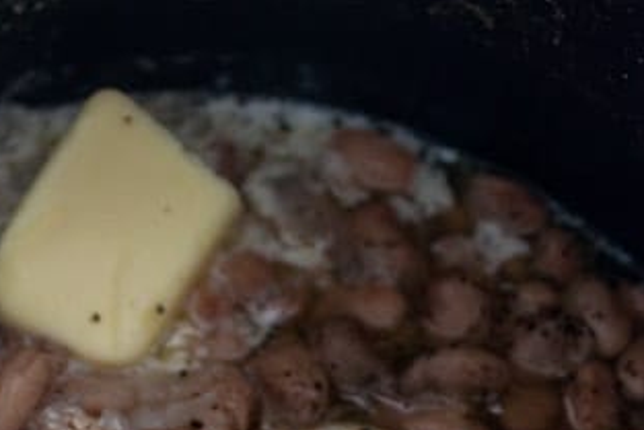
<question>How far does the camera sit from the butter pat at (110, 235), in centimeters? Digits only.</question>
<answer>40.3</answer>
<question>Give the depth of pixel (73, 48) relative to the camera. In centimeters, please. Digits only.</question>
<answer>41.9</answer>
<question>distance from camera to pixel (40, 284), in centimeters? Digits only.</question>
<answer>40.2</answer>
